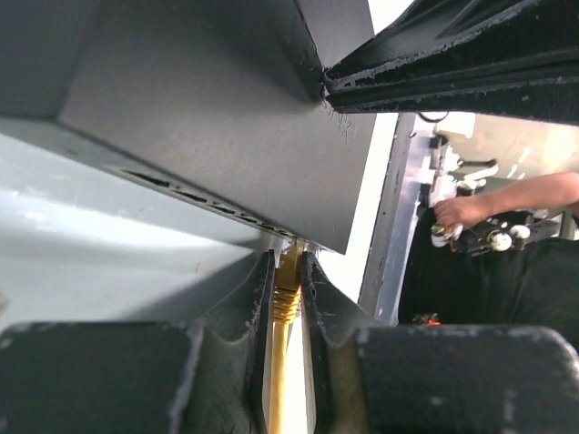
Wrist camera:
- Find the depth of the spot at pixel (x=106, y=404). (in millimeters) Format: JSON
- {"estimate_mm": 31}
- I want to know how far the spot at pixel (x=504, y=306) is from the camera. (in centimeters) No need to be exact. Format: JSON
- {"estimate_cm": 86}
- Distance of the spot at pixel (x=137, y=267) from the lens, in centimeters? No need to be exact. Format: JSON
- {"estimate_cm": 9}
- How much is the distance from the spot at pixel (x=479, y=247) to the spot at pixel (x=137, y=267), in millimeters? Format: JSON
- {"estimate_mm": 1045}
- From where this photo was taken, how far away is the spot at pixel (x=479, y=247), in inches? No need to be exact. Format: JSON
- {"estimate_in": 38}
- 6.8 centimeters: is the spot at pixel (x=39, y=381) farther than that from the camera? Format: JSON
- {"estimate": false}
